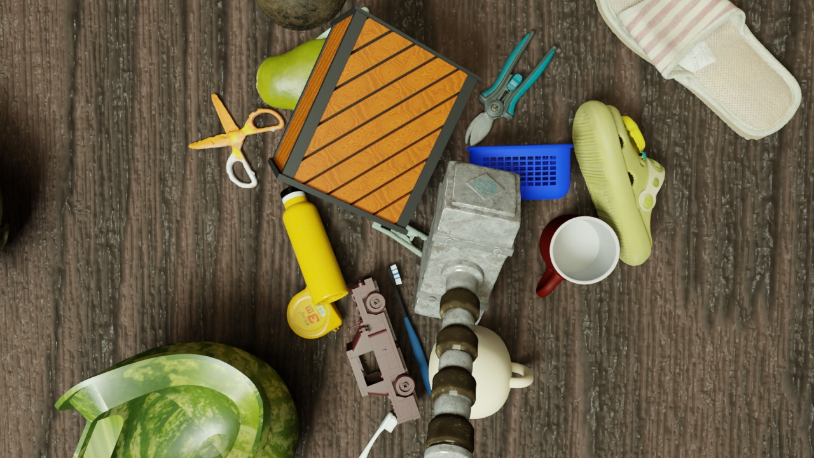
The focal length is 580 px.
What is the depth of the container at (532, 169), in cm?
65.1
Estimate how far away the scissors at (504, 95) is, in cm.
68.4
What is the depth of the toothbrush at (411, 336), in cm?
71.3
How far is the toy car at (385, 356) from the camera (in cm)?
69.0
